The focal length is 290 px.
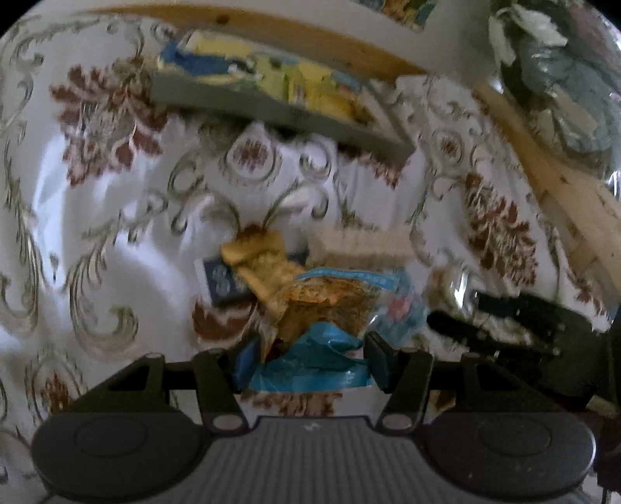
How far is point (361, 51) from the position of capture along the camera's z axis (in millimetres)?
457

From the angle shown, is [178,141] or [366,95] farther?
[366,95]

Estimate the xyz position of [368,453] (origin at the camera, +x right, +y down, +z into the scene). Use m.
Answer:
(0.011, 0.038, 0.049)

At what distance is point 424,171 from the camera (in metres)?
0.40

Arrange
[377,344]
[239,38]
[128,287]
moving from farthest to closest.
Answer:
[239,38] → [128,287] → [377,344]

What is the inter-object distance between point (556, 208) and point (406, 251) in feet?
1.50

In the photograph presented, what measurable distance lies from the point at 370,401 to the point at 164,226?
23.6cm

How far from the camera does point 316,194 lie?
290 millimetres

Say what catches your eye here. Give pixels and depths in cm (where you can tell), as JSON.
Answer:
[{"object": "crinkled plastic bag", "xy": [559, 88]}, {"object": "dark blue packet", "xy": [221, 279], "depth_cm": 24.2}, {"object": "long pale wafer bar", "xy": [360, 246], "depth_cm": 29.4}]

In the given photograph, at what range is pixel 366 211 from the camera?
350 millimetres

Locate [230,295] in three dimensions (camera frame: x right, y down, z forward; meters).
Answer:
(-0.070, 0.022, 0.238)

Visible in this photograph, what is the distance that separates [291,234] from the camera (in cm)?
29.2

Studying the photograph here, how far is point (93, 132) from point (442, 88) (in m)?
0.58

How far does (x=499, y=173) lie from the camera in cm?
40.4

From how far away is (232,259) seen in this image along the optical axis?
0.24 m

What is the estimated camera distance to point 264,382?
13.6 cm

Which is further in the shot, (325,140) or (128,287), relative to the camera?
(325,140)

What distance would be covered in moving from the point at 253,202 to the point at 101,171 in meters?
0.16
